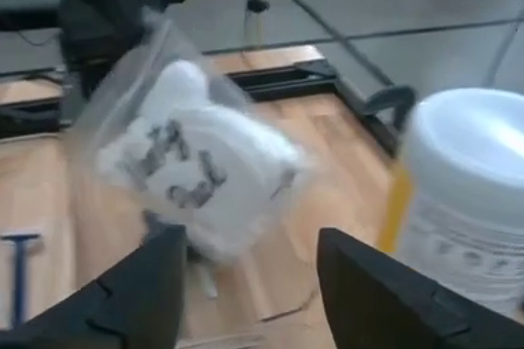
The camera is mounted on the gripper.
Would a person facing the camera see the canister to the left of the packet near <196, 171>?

Yes

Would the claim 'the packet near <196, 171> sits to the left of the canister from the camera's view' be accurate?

Yes

